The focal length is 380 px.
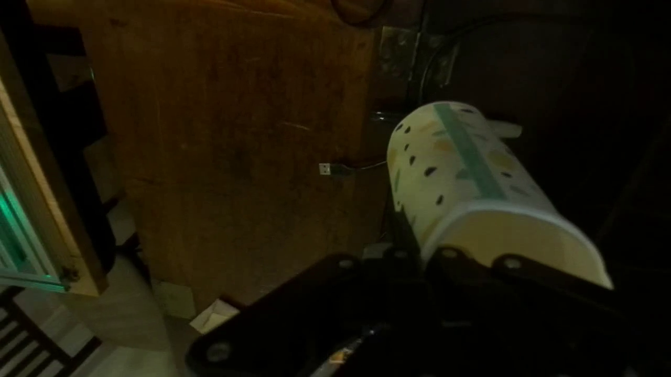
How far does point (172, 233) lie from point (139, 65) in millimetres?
229

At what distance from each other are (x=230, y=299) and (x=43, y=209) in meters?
0.329

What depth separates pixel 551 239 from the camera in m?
0.147

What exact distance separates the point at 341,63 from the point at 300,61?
1.51 inches

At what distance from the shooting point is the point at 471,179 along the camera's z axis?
0.141m

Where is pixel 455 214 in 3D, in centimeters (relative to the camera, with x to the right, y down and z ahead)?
(3.9, 0.8, 12.9)

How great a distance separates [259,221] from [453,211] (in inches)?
14.86

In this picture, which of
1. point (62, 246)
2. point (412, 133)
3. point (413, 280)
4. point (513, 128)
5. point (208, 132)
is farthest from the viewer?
point (62, 246)

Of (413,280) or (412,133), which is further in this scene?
(412,133)

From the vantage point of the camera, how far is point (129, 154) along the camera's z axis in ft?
1.501

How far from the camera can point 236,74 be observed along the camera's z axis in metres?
0.377

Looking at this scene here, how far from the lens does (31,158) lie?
22.05 inches

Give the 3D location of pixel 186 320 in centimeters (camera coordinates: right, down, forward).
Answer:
(-24.6, 21.1, 62.7)

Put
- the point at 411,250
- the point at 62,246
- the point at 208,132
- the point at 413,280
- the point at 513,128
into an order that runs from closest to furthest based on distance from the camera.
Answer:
1. the point at 413,280
2. the point at 411,250
3. the point at 513,128
4. the point at 208,132
5. the point at 62,246

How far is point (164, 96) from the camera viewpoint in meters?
0.404

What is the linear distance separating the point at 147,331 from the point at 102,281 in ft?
2.044

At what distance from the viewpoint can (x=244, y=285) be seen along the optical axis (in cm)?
55.2

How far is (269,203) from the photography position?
1.512 feet

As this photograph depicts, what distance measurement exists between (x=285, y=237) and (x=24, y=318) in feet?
3.983

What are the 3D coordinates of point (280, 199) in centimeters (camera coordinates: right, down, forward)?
(-6.8, 1.0, 45.4)

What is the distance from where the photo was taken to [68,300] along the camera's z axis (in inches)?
48.62

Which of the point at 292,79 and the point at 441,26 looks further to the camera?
the point at 292,79

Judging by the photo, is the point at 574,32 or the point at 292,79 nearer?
the point at 574,32
